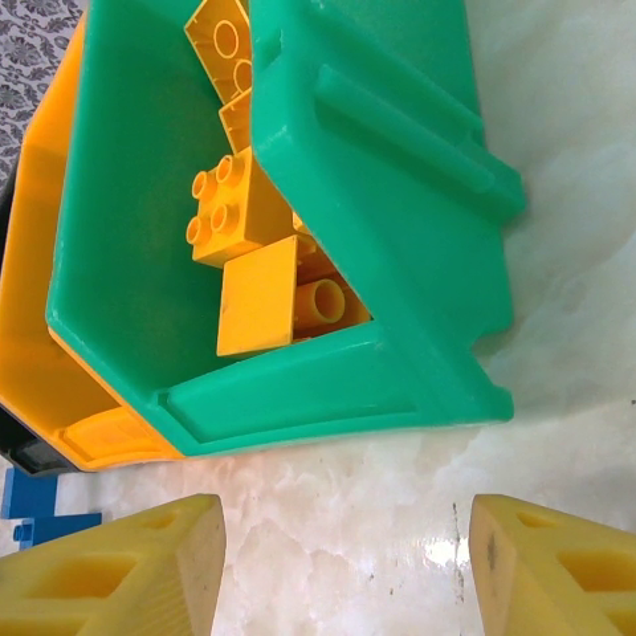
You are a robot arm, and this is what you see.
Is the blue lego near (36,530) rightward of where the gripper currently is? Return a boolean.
False
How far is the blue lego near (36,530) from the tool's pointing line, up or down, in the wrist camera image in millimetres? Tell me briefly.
Offset is 168 mm down.
